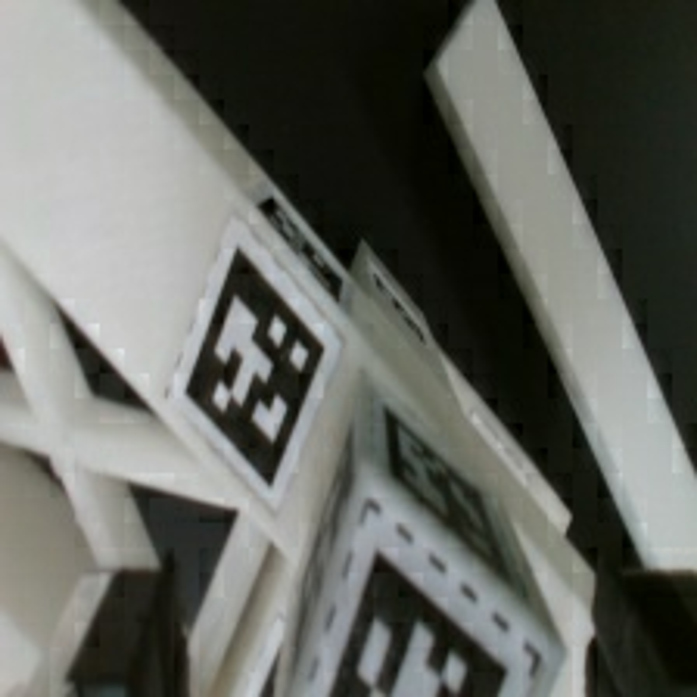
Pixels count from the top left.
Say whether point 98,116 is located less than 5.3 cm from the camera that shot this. No.
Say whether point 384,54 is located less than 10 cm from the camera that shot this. No.
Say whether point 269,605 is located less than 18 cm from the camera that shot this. Yes.
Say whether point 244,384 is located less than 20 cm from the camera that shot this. Yes.
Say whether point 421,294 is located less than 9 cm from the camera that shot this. No.
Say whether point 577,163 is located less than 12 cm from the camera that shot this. No.
